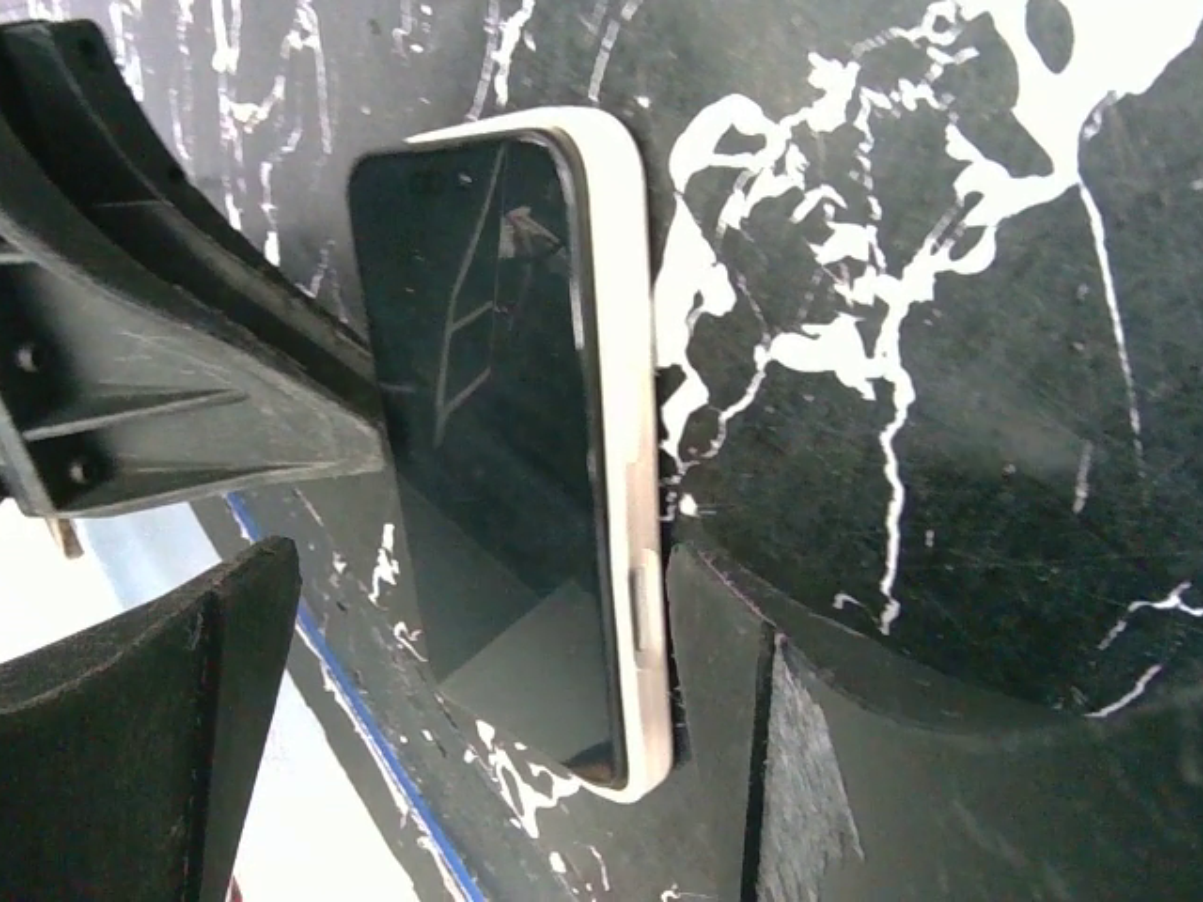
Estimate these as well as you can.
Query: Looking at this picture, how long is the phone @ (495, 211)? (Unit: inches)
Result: 5.7 in
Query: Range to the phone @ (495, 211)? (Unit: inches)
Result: 6.2 in
